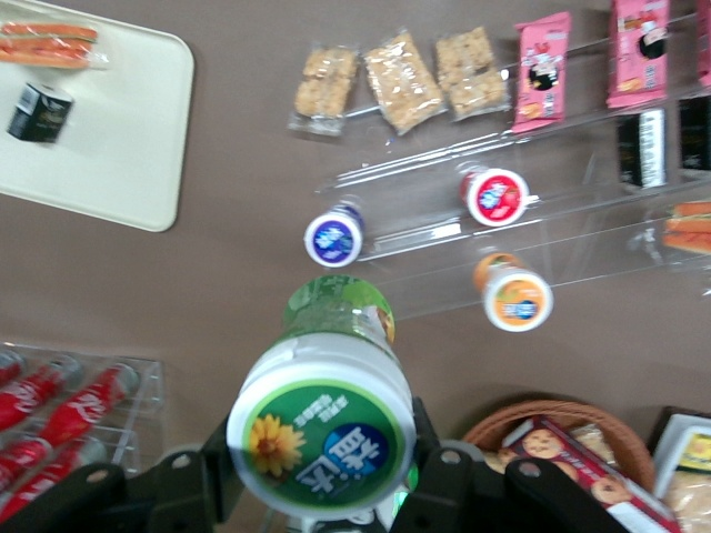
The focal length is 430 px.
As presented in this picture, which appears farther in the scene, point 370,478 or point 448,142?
point 448,142

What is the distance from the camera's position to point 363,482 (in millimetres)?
122

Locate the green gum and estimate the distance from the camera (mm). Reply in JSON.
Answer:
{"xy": [326, 405], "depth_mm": 116}

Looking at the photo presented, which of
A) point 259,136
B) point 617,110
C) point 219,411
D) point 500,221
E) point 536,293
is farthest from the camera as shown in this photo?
point 219,411

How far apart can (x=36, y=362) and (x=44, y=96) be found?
1.364ft

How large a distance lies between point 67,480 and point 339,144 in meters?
0.523

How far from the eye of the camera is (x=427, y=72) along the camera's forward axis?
1.660ft

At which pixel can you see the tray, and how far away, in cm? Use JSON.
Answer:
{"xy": [104, 133], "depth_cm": 59.4}

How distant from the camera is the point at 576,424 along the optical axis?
615 millimetres

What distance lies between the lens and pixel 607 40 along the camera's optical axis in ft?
1.676

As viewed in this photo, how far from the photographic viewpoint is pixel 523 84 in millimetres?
476

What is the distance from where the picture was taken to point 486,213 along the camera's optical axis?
416 mm

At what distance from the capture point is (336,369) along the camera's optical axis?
4.53 inches

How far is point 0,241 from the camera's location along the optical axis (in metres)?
0.648

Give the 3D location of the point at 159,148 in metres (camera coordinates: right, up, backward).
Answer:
(-0.280, 0.166, -0.592)

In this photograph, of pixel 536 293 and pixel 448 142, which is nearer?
pixel 536 293

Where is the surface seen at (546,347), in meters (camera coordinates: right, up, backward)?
(0.270, -0.116, -0.621)

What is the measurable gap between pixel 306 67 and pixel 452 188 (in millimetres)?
248

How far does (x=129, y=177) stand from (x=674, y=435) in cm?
86.6
